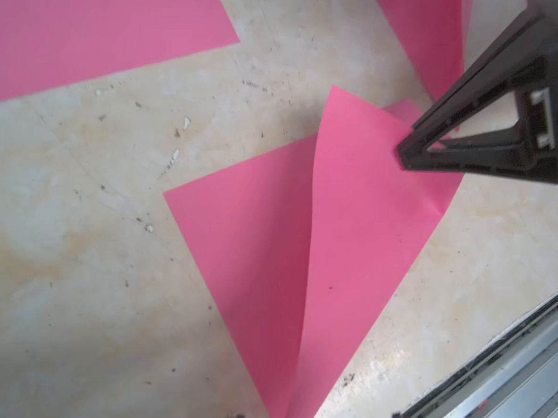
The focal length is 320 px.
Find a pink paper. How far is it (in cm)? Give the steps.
Position in the image: (309, 226)
Edge pixels: (174, 189), (376, 317)
Apparent size = √((376 - 174)² + (317 - 189)²) = 239 px
Real size ≈ 14.1 cm
Depth = focal length × real size / apparent size = 320 × 14.1 / 239 = 18.9 cm
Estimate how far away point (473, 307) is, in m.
0.230
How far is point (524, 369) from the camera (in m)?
0.233
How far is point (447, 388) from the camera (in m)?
0.218
